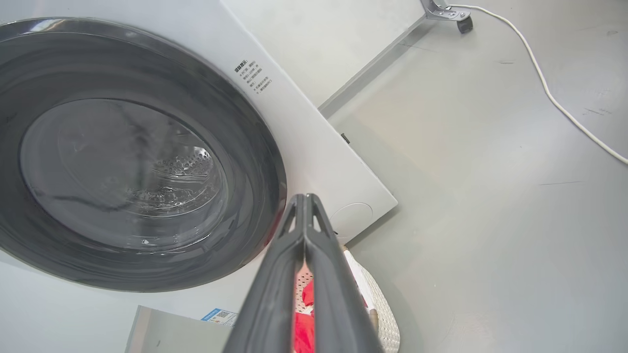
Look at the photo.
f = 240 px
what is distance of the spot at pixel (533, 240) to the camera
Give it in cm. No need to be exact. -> 39 centimetres
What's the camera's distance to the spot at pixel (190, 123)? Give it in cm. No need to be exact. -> 36 centimetres
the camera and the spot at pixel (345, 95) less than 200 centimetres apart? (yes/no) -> yes
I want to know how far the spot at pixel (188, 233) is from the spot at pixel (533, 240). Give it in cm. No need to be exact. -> 63 centimetres
